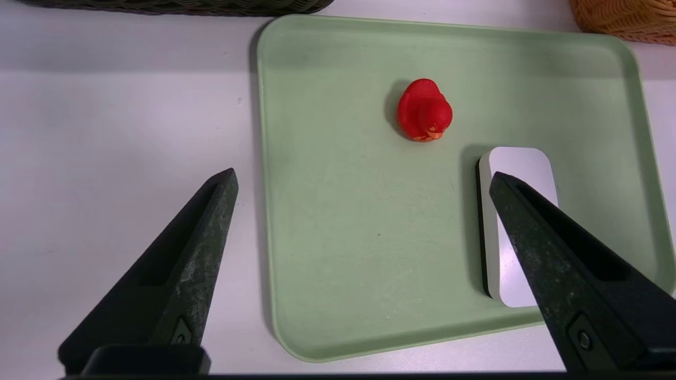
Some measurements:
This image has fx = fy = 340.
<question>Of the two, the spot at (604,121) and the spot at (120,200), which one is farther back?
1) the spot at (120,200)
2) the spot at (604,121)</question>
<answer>2</answer>
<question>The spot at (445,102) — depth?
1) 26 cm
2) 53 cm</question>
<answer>1</answer>
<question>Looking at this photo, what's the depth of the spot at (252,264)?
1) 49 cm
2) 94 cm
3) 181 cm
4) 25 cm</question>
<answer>4</answer>
